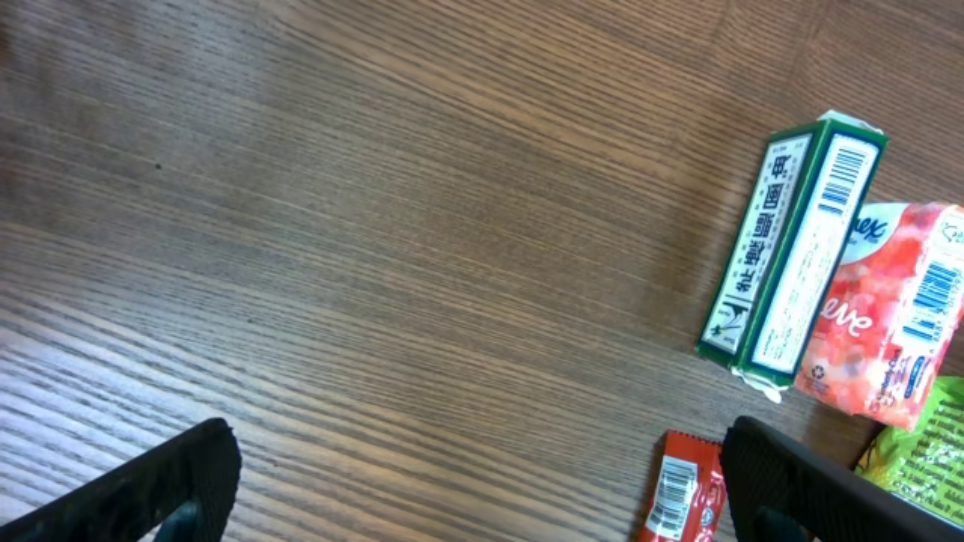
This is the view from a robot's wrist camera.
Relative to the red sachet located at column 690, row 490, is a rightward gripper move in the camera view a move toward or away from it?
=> toward
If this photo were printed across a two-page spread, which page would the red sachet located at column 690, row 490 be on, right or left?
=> right
